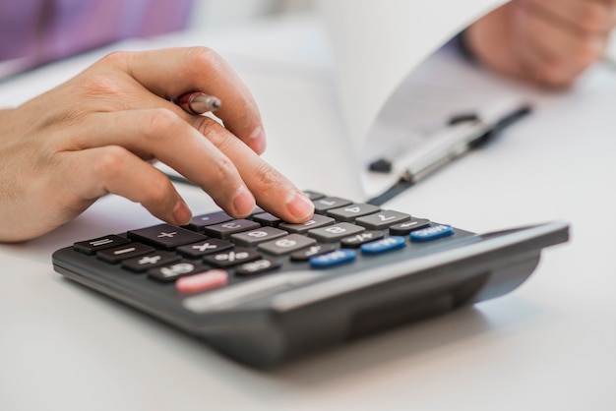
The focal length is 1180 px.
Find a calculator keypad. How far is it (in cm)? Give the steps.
Location: (259, 245)
Edges: (79, 251), (451, 227)
Span in pixels = √((451 − 79)² + (251 − 227)²) = 373 px
Actual span ≈ 12.5 cm
Depth = focal length × actual span ÷ span in pixels = 1180 × 12.5 ÷ 373 = 39.5 cm
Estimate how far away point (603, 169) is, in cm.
53.7
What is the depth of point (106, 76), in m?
0.459
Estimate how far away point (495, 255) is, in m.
0.369
